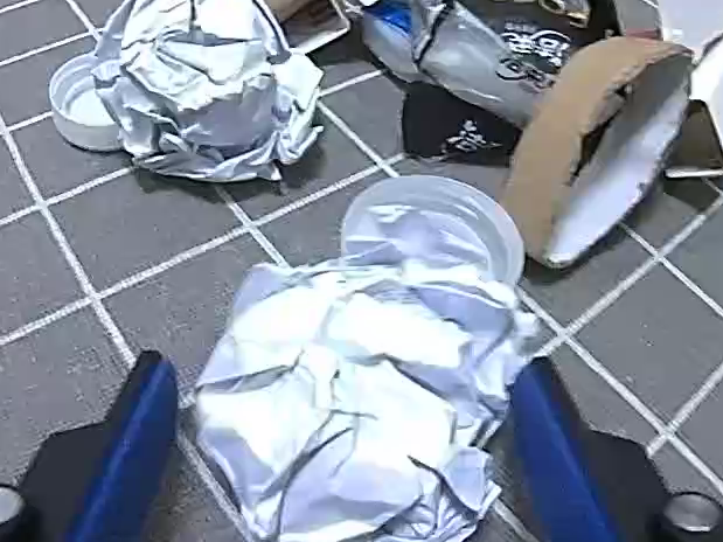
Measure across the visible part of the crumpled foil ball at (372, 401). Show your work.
True span: about 4.6 cm
Opposite edges: (209, 362), (494, 430)
Span in pixels = sqrt((494 - 209)^2 + (430 - 362)^2) = 293 px
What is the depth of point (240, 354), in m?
0.108
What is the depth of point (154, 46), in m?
0.156
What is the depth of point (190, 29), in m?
0.159
